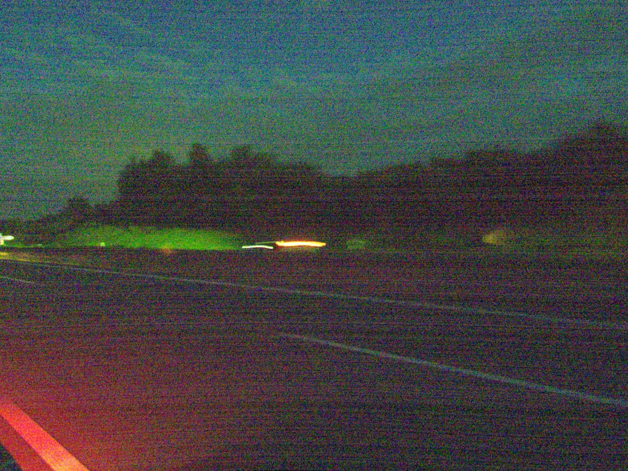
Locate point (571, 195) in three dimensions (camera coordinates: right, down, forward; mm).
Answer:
(17685, -2704, 28302)

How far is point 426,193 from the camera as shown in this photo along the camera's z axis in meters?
33.4

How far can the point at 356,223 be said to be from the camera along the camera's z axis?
40931mm

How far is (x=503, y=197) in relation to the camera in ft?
106

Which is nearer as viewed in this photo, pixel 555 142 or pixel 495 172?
pixel 495 172

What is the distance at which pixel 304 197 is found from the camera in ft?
155

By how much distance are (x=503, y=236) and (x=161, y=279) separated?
25403mm

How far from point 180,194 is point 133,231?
20208 millimetres

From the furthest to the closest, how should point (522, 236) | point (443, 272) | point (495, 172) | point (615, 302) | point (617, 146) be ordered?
point (495, 172) > point (522, 236) > point (617, 146) > point (443, 272) > point (615, 302)

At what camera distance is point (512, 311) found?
7436mm

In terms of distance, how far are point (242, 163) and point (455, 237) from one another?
27.9 meters

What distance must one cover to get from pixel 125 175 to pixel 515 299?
7420 cm

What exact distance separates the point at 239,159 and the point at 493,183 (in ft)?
99.6

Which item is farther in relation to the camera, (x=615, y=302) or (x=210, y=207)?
(x=210, y=207)

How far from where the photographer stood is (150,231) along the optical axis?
6636 centimetres

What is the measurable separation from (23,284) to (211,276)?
6396mm

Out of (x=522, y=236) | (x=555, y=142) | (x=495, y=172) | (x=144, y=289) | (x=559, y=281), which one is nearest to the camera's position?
(x=559, y=281)

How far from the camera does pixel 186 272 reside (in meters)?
15.6

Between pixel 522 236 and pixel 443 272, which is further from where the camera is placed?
pixel 522 236

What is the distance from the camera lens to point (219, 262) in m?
14.6

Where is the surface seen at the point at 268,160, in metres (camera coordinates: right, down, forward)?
(-5.85, -9.22, 49.26)

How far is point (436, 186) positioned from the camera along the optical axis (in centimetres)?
3270

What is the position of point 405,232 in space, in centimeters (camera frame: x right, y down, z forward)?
(809, -24, 3571)
